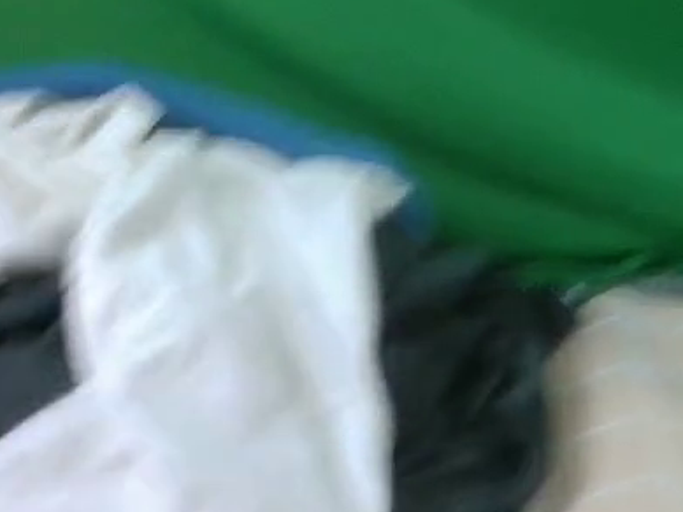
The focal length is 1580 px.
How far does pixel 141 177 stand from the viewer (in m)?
0.552

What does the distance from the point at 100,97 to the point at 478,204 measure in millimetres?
160

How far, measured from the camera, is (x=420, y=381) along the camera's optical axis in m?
0.537

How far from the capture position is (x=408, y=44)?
65.3cm

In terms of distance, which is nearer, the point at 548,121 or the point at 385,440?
the point at 385,440

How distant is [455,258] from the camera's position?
0.574 metres

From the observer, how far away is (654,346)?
605 mm

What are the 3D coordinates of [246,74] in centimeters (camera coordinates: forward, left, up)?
(68.0, 3.9, 7.6)

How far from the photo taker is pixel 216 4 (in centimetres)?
66.5

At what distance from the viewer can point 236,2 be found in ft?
2.171

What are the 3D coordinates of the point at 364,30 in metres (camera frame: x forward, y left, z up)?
(0.654, -0.009, 0.092)

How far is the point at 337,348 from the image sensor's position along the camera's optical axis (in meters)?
0.513

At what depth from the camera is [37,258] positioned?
1.806 feet

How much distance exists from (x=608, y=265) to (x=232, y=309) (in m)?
0.221

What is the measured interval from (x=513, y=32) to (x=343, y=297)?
18.0cm

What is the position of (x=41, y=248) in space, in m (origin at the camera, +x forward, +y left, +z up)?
(0.549, 0.096, 0.003)

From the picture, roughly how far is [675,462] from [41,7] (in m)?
0.338

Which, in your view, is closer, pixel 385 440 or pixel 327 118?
pixel 385 440

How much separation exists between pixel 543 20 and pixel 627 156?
67 millimetres
